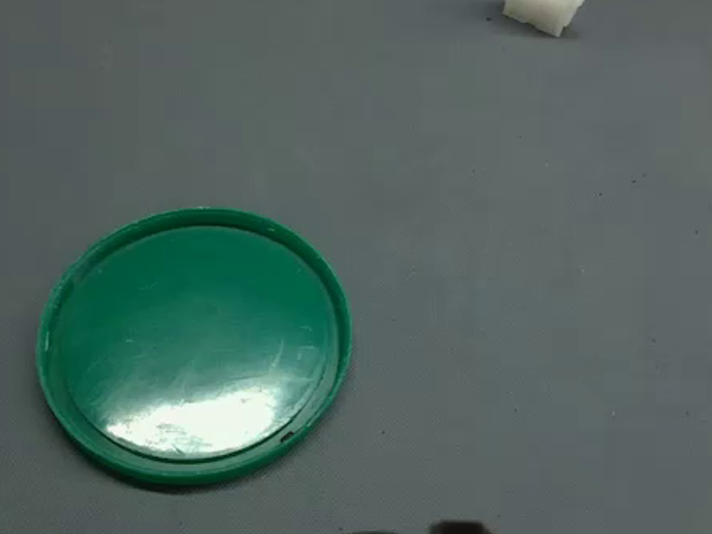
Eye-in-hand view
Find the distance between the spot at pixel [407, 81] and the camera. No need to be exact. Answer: approx. 14 inches
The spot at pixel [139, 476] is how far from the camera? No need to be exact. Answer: approx. 10 inches
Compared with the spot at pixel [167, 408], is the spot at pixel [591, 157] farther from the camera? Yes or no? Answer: yes
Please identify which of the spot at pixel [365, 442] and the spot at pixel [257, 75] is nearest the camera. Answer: the spot at pixel [365, 442]
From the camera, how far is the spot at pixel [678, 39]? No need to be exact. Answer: approx. 15 inches
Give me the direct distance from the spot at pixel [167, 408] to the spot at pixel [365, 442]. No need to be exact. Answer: approx. 2 inches
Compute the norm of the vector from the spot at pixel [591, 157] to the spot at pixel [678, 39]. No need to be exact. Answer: approx. 3 inches
